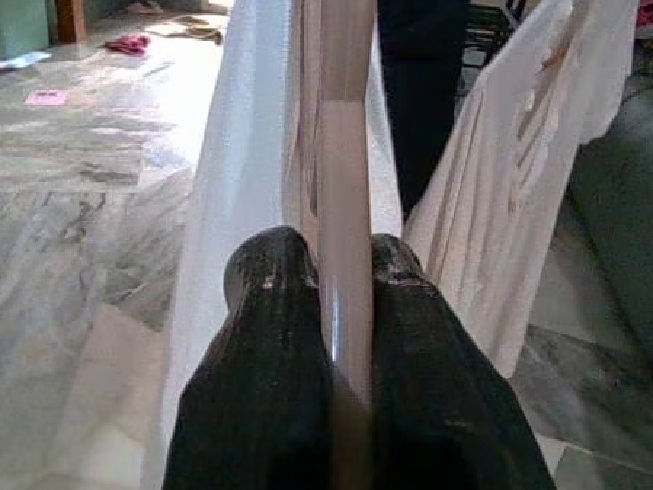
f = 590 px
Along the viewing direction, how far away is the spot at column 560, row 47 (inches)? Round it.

24

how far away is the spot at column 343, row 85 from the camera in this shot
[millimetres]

89

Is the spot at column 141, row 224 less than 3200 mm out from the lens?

yes

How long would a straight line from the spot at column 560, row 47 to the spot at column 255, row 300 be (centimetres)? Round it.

63

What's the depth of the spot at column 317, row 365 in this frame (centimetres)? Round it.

6

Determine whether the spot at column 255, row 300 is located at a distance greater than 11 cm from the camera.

no

